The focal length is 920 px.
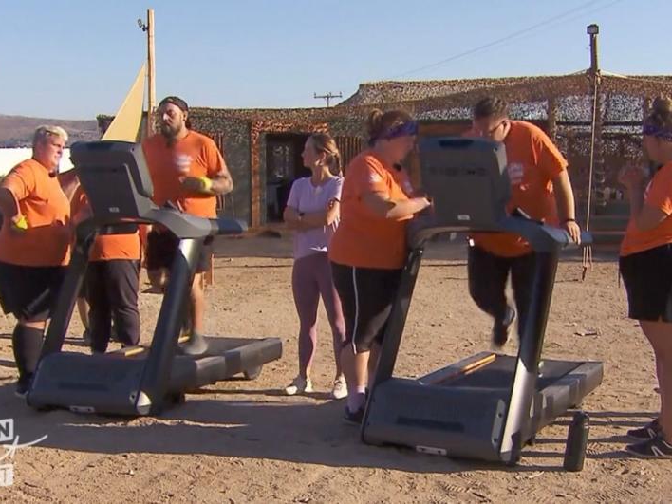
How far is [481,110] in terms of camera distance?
4.88 m

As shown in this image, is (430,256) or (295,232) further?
(430,256)

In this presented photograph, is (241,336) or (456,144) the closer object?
(456,144)

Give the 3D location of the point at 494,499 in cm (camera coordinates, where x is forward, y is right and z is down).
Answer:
(400, 69, 108)

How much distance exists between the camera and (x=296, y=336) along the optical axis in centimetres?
783

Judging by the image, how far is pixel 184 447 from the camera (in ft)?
15.5

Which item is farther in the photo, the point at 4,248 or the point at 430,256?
the point at 430,256

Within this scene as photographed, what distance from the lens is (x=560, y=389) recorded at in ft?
16.5

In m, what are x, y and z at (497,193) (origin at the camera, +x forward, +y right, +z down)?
(4.31, 0.76, -0.28)

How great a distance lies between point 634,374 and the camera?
633cm

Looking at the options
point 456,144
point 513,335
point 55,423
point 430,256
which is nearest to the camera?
point 456,144

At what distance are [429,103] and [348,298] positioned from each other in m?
10.1

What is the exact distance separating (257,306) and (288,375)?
10.1ft

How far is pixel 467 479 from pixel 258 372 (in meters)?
2.43

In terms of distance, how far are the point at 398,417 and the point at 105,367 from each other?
5.80 feet

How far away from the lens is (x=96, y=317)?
5.98 meters

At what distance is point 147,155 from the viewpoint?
594 cm

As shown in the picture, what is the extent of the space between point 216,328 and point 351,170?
150 inches

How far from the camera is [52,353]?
542 centimetres

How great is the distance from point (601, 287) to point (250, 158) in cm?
731

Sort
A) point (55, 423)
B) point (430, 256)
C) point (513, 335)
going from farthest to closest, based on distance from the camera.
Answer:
1. point (430, 256)
2. point (513, 335)
3. point (55, 423)

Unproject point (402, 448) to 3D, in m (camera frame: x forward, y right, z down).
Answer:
(4.61, 0.34, 0.99)

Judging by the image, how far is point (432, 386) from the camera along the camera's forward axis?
467cm
